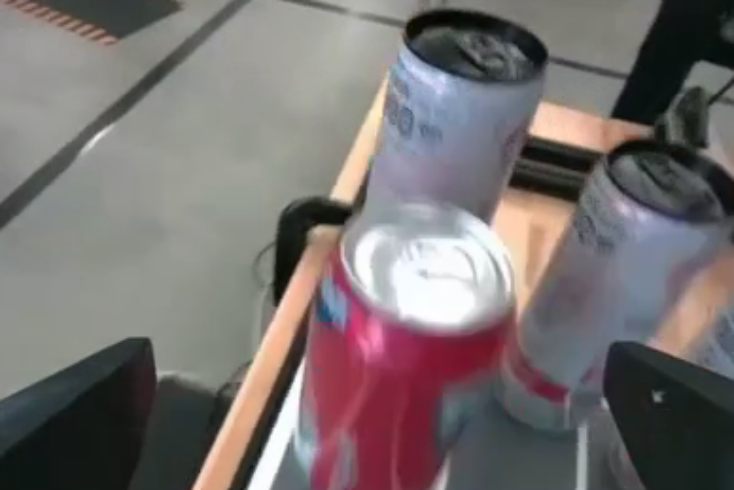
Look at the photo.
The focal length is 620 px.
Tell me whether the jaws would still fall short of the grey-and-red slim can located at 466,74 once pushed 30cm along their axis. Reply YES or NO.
NO

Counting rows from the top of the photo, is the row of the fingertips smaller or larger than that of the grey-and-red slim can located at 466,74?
Larger

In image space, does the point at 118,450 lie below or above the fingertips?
Below

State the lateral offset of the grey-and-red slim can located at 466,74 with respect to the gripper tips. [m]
Right 0.037m

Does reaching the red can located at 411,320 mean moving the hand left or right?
Right

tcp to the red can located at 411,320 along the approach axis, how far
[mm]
59mm

